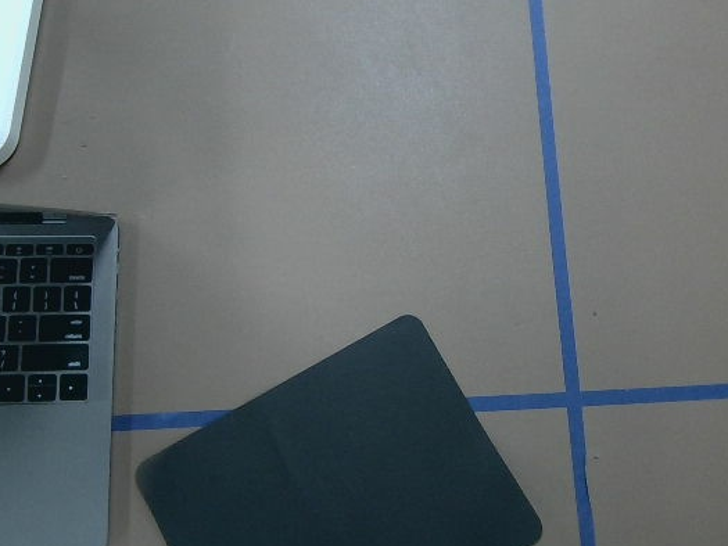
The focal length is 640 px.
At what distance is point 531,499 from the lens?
1.362ft

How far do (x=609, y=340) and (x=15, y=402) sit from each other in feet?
1.261

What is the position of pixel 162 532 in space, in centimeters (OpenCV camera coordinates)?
(-12.3, 16.0, 38.4)

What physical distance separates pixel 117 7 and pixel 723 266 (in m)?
0.459

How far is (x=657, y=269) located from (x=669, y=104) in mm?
123

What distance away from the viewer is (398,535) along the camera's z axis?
0.400 m

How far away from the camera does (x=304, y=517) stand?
395mm

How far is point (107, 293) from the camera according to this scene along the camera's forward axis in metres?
0.398

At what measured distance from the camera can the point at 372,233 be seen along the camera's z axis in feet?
1.420

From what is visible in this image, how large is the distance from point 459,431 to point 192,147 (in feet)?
0.850

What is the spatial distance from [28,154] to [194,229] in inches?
4.76

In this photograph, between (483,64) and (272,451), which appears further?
(483,64)

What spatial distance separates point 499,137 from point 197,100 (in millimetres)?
211

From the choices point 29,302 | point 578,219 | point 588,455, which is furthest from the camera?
point 578,219

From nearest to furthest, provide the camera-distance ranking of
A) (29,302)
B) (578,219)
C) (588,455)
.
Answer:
(29,302)
(588,455)
(578,219)

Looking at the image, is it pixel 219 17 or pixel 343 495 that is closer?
pixel 343 495

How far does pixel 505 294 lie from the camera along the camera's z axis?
1.432 feet

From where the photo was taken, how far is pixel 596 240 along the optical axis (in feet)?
1.479

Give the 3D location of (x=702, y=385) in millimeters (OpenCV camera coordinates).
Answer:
(228, 76, 441)

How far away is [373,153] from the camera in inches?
17.44

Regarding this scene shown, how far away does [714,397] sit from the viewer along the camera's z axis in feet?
1.446

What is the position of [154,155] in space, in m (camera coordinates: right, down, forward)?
(-0.141, -0.079, 0.425)

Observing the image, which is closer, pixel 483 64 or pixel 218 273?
pixel 218 273
